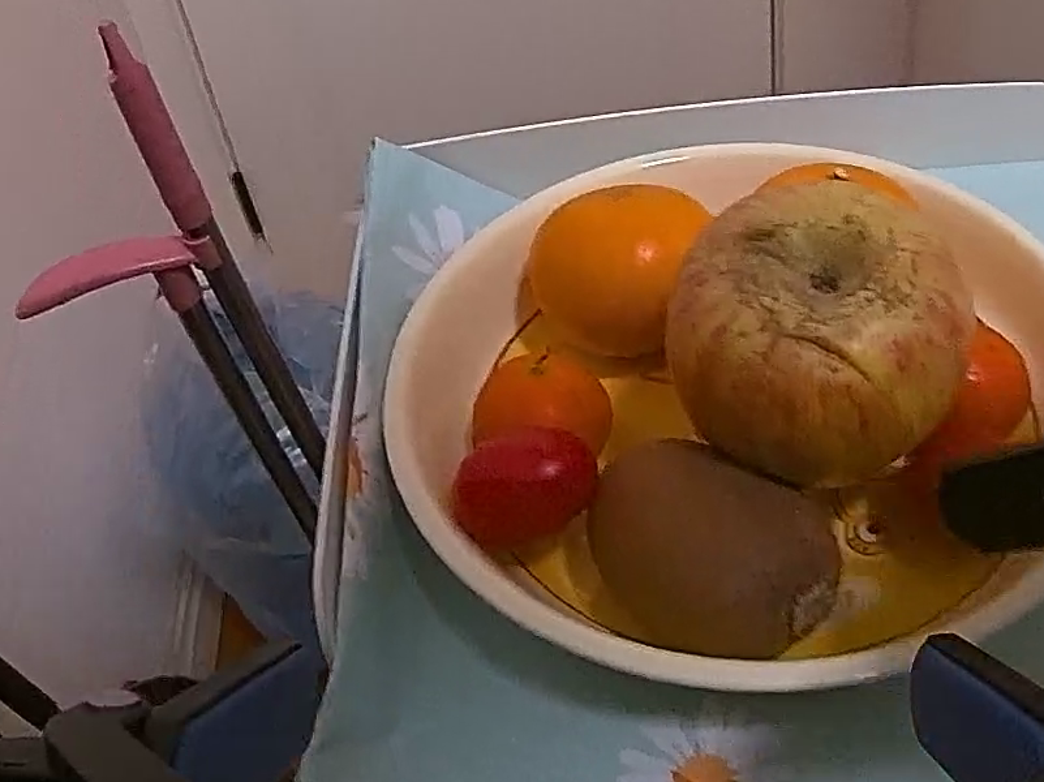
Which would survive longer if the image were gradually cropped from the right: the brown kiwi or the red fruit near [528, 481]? the red fruit
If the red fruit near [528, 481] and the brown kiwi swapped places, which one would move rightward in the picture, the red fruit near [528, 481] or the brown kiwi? the red fruit
